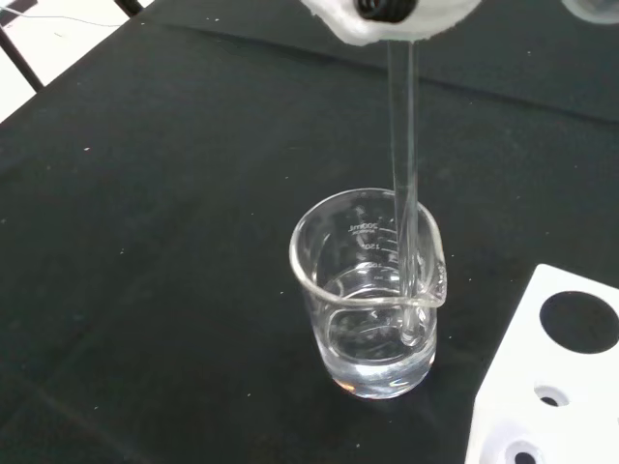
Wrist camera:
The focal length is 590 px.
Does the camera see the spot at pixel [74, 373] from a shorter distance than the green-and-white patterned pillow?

green-and-white patterned pillow not visible

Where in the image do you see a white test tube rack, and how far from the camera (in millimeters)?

[551, 387], 222 mm

